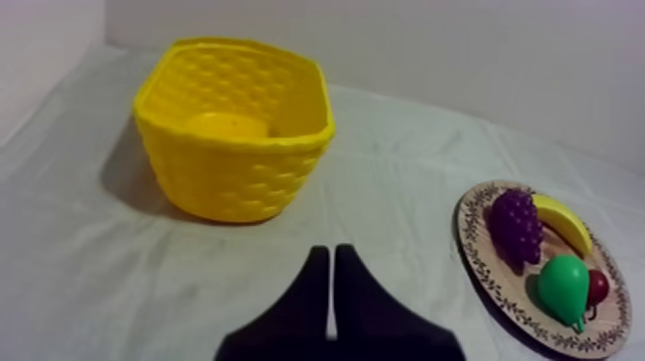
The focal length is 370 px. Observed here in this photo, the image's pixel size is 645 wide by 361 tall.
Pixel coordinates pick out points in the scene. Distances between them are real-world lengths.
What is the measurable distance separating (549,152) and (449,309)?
0.605 m

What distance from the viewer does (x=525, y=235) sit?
411 mm

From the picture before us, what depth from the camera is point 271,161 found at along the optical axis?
31.4 centimetres

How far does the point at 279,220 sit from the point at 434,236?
0.188 meters

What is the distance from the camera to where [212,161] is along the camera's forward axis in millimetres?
299

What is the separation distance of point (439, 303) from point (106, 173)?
0.392 m

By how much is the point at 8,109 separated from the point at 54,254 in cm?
24.5

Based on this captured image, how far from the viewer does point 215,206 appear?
0.346 metres

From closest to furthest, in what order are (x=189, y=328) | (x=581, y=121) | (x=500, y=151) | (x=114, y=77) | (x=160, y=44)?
(x=189, y=328) < (x=114, y=77) < (x=160, y=44) < (x=500, y=151) < (x=581, y=121)

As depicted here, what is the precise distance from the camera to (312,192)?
444 mm

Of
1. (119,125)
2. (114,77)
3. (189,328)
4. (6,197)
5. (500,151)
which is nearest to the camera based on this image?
(189,328)

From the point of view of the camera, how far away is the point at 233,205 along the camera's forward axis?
1.137 ft

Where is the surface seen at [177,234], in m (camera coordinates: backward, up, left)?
(-0.342, -0.050, 0.142)

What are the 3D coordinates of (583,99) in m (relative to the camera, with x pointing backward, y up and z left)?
(-0.739, 0.210, -0.649)

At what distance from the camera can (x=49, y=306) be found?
9.42 inches

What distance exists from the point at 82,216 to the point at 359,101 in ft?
1.649

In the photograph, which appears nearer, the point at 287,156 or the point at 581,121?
the point at 287,156

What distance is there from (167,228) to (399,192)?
0.966 ft

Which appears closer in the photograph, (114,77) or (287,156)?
(287,156)

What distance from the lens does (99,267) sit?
0.286 metres

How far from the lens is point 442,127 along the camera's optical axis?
2.220ft

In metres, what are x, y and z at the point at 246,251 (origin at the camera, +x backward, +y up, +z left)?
(-0.352, -0.065, 0.074)
